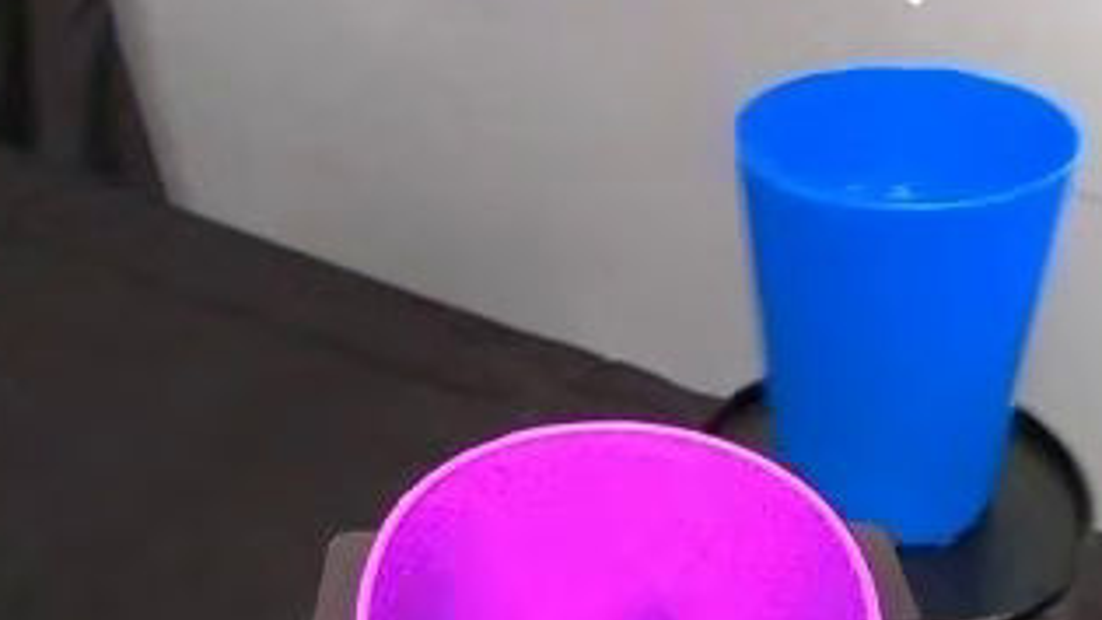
The blue cup is approximately 50 mm in width.
The blue cup has a depth from the camera of 239 mm.
At its longest, the blue cup measures roughly 96 mm.
